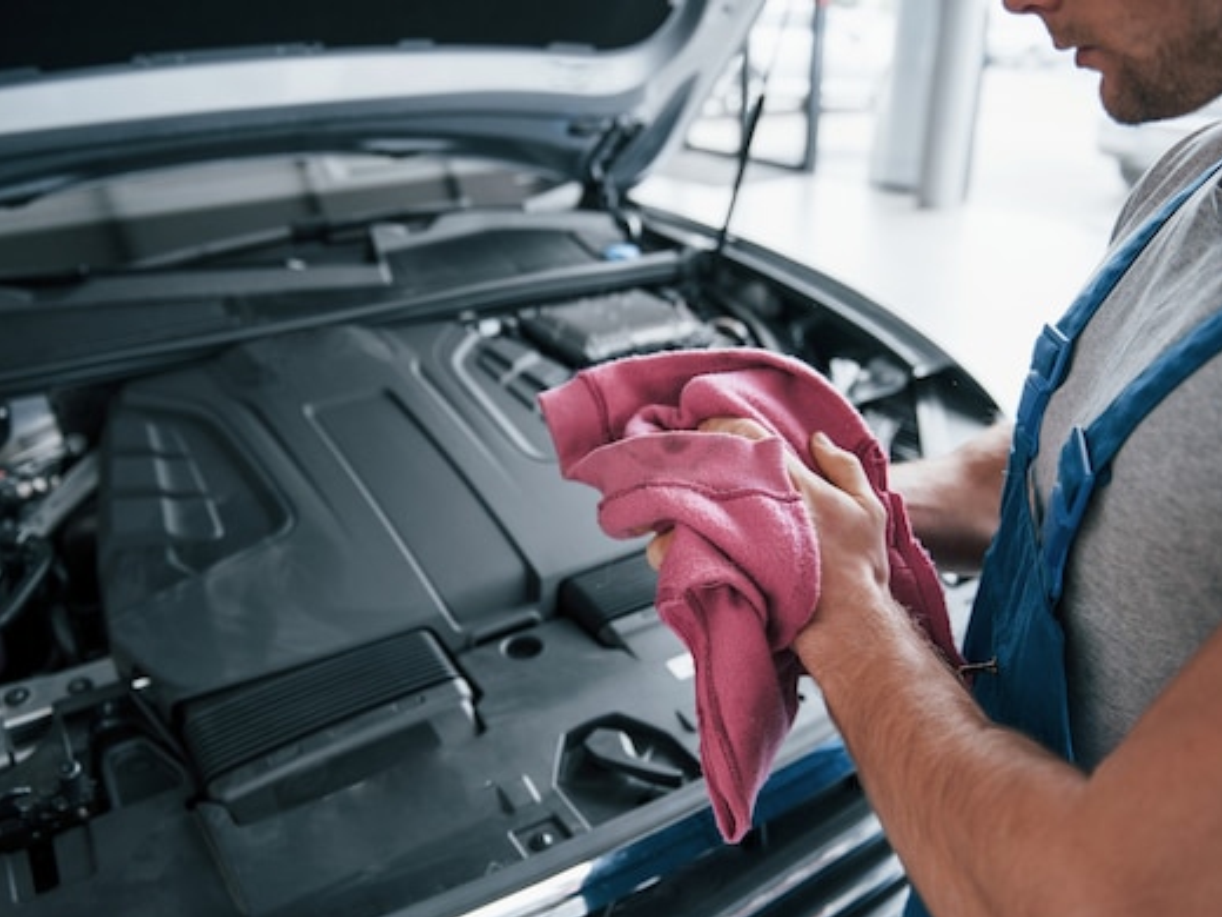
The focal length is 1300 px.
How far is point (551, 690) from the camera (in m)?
1.165
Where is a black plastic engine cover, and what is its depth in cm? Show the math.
Location: (330, 504)
Endpoints: (104, 546), (555, 466)
Size in pixels = √((555 - 104)² + (546 - 466)²) = 458 px
Physical size ≈ 47.6 cm
Depth = focal length × physical size / size in pixels = 1300 × 47.6 / 458 = 135.1 cm
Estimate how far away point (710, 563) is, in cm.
84.6
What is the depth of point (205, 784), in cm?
106.8
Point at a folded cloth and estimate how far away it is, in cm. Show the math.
Location: (732, 530)
Endpoints: (670, 356), (746, 831)
Size in pixels = √((746 - 670)² + (831 - 356)²) = 481 px
Physical size ≈ 32.9 cm
Depth = focal length × physical size / size in pixels = 1300 × 32.9 / 481 = 88.9 cm
